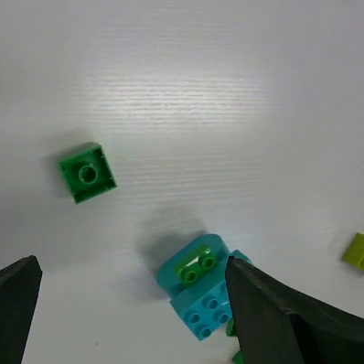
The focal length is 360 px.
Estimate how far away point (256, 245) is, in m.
0.326
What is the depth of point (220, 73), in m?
0.269
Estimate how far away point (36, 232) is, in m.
0.269
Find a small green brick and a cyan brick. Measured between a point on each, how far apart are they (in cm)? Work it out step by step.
Small green brick: pixel (86, 172), depth ~ 24.9 cm
Cyan brick: pixel (204, 288), depth ~ 25.1 cm
Offset across the image ~ 11.5 cm
Depth offset = 25.1 - 24.9 = 0.2 cm
Straight-line distance = sqrt(offset across the image**2 + depth offset**2) = sqrt(11.5**2 + 0.2**2) = 11.5 cm
